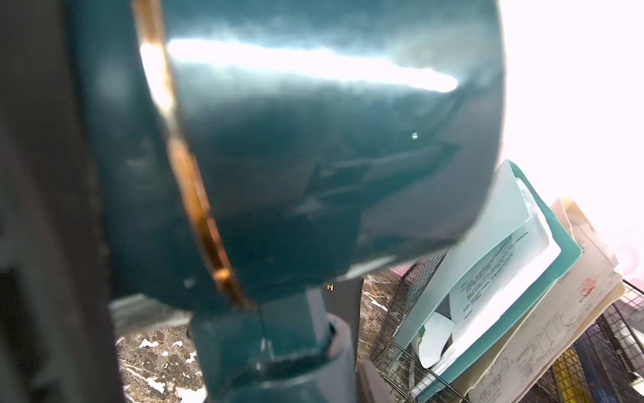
- Let me know the depth of the spot at (x=543, y=271). (Unit: centimetres) Reply in plain English.
- Looks like 33.1 cm.
- Checking: how far is the spot at (x=544, y=206) from my camera right now (centimetres)? Reply in plain English.
- Around 39.2 cm.
- Camera distance of the spot at (x=513, y=314) (centimetres)? Reply in plain English.
- 35.8 cm.
